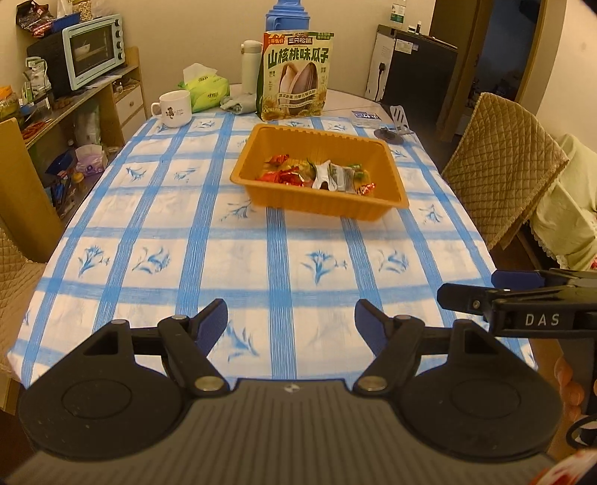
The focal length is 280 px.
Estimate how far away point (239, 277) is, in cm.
36.4
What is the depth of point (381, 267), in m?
0.395
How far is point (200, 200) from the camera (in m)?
0.461
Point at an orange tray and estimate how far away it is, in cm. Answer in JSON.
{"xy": [268, 140], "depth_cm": 54.7}
